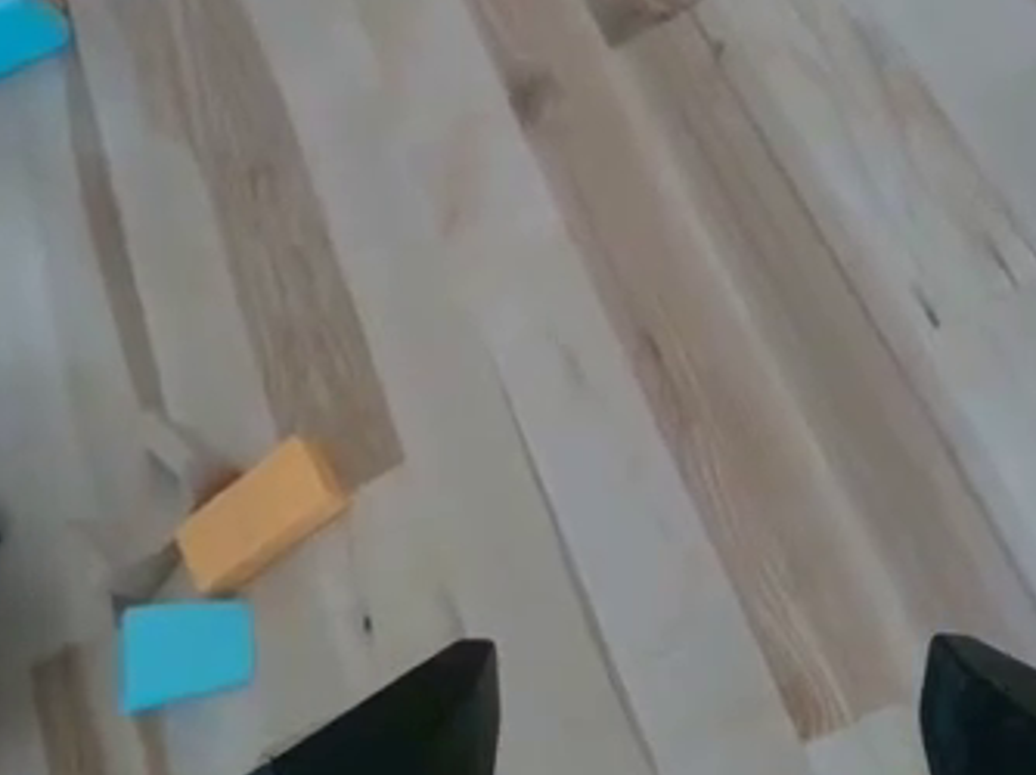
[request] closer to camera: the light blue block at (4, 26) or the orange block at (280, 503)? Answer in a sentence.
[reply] For the light blue block at (4, 26) versus the orange block at (280, 503), closer to the camera is the orange block.
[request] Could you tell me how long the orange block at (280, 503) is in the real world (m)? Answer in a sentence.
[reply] The physical length of the orange block at (280, 503) comes to roughly 0.065m.
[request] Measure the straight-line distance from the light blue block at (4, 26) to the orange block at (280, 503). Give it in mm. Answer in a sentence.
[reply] The Euclidean distance from the light blue block at (4, 26) to the orange block at (280, 503) measures 308mm.
